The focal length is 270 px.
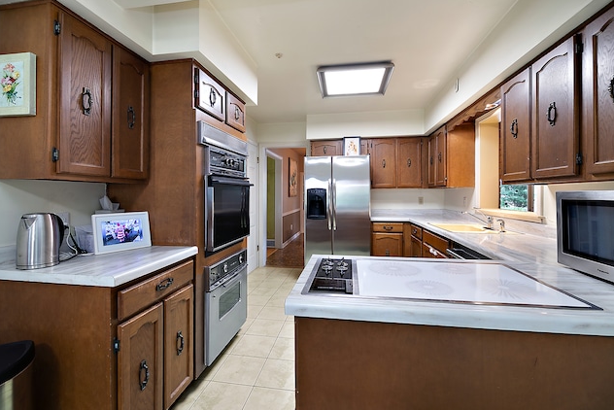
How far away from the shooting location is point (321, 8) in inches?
70.5

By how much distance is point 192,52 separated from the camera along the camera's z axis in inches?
66.9

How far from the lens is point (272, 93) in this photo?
328cm

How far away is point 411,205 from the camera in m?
4.31

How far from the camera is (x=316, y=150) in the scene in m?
4.23

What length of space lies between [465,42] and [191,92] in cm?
215

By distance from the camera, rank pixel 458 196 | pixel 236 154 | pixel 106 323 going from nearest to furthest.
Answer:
pixel 106 323 → pixel 236 154 → pixel 458 196

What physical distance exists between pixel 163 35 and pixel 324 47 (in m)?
1.20

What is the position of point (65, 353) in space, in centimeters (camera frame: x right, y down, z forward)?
(-106, 65, 121)

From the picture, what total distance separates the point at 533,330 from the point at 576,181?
1081 millimetres

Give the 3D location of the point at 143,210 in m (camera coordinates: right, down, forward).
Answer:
(-1.09, 0.04, 1.83)

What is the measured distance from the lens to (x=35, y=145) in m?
1.29

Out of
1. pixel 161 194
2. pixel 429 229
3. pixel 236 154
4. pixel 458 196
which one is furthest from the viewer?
pixel 458 196

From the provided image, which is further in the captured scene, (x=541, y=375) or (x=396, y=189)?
(x=396, y=189)

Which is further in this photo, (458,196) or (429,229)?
(458,196)

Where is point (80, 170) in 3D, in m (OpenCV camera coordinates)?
(-1.16, -0.18, 1.41)

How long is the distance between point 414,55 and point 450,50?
11.2 inches

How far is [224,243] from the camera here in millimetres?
2016

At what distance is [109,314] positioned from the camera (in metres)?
1.16

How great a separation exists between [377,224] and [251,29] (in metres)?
2.71

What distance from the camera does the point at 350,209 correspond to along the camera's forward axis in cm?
368

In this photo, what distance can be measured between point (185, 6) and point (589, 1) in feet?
6.80

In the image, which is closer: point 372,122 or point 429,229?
point 429,229
